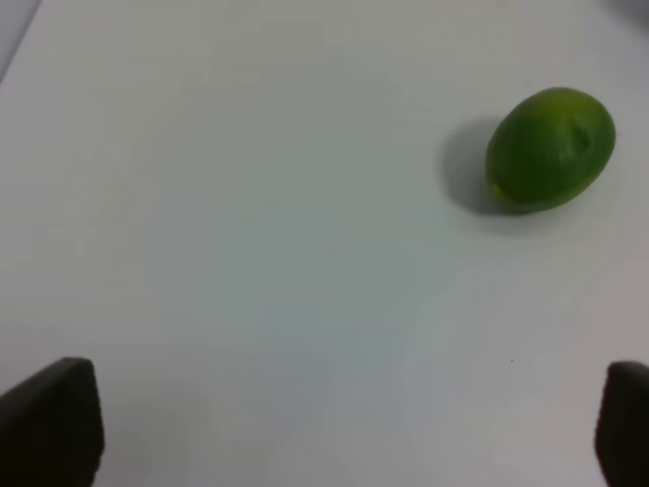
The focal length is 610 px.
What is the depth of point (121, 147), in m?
0.432
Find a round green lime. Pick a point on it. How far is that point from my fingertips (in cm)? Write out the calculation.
Where the fingertips would meet: at (346, 397), depth ≈ 12.4 cm
Round green lime: at (551, 149), depth ≈ 35.8 cm
Forward = object depth - fingertip depth = 35.8 - 12.4 = 23.4 cm
Right of the fingertips ≈ 12.4 cm
Down from the fingertips ≈ -8.7 cm
Total distance = √(forward² + right² + down²) = √(23.4² + 12.4² + (-8.7)²) = 27.9 cm
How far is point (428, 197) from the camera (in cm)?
41.9
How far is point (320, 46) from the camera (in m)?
0.477
